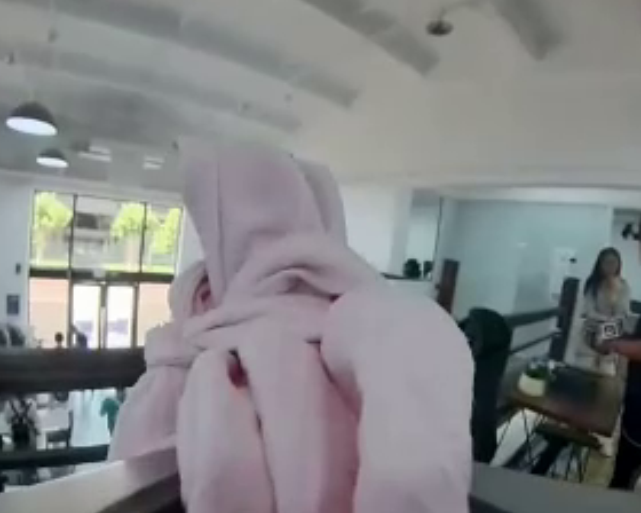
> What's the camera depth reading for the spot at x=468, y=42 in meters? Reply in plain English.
3.46m from the camera.
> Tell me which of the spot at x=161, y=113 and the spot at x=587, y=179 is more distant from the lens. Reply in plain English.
Looks like the spot at x=161, y=113.
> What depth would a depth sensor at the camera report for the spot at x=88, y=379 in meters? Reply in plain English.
The spot at x=88, y=379 sits about 0.55m away.
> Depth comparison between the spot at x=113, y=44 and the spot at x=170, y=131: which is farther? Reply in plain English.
The spot at x=170, y=131 is deeper.
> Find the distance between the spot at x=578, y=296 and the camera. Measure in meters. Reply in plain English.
I'd estimate 2.89m.
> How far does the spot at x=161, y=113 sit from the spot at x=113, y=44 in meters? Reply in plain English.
About 1.81m.
